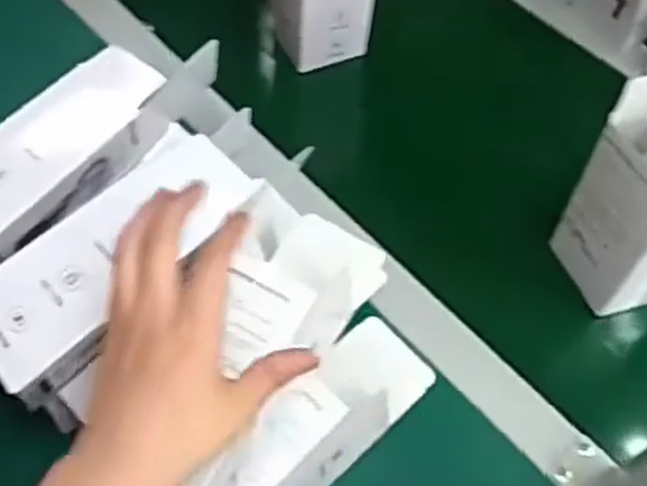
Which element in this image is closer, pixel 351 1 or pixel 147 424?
pixel 147 424

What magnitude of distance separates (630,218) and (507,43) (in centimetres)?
29.4

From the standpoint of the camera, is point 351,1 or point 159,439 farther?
point 351,1

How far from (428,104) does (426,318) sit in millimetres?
283

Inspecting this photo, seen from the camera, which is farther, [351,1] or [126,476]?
[351,1]

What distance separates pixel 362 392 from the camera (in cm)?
55.2

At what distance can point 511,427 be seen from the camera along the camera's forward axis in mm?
603

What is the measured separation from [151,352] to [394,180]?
526 millimetres

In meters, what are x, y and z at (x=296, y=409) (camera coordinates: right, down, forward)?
(-0.018, 0.105, 0.523)

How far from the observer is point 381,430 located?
1.911 ft

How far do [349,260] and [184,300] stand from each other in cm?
23.2

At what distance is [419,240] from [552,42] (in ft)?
0.791

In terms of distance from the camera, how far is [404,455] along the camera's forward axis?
1.912ft

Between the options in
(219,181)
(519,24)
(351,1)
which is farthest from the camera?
(519,24)

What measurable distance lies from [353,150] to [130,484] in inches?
21.45

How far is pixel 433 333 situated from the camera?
630 millimetres

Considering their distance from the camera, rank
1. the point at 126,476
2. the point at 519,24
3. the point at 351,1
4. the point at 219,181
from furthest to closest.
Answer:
the point at 519,24
the point at 351,1
the point at 219,181
the point at 126,476

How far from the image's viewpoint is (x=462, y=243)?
32.45 inches

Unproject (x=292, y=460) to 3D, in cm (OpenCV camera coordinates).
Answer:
(-2.0, 13.2, 50.5)

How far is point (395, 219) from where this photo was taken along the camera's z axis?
84.6 centimetres

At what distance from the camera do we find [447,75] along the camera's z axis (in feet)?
2.675

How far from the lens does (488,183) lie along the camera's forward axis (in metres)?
0.812

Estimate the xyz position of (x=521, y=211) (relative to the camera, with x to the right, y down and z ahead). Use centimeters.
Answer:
(19.7, -3.4, 79.8)
